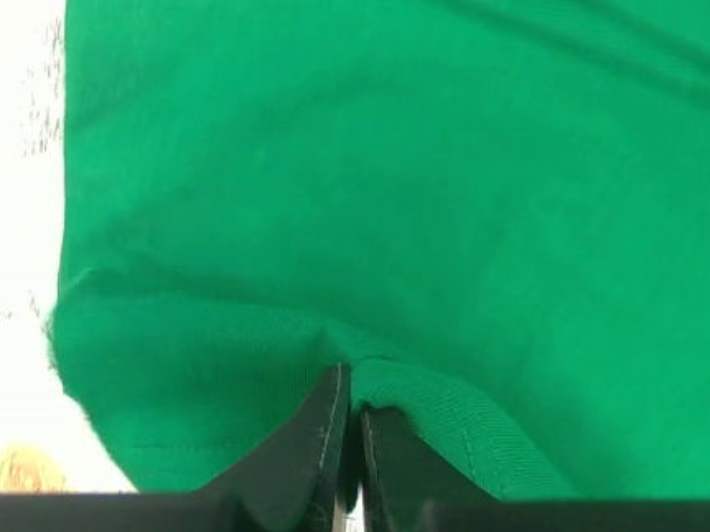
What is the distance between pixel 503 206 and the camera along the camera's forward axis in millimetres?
186

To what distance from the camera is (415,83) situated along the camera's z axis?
185 millimetres

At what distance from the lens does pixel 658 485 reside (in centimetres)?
18.4

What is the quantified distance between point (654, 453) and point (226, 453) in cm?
12.3

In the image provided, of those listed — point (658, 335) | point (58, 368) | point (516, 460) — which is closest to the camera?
point (516, 460)

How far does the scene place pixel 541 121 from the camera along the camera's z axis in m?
0.180

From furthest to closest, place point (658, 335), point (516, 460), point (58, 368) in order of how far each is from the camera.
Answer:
point (58, 368), point (658, 335), point (516, 460)

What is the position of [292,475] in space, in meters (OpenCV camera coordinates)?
(-0.008, 0.028, 0.084)

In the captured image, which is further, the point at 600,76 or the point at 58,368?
the point at 58,368

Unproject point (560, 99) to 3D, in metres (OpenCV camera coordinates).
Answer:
(0.056, -0.045, 0.178)

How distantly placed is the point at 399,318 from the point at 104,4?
12.8 cm

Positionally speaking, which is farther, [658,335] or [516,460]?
[658,335]

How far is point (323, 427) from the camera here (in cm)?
10.4

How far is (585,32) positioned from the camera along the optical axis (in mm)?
171

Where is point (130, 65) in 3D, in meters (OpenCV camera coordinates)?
(-0.067, -0.060, 0.197)

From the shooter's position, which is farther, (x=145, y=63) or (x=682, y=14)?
(x=145, y=63)

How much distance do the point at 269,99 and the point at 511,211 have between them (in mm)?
77

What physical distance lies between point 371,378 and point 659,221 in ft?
0.307

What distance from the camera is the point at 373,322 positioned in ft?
0.642

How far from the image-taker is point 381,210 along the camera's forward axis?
192 millimetres

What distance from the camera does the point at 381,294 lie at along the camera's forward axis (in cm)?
19.5

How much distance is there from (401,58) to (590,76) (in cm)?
5.1

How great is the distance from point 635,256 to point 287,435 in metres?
0.121
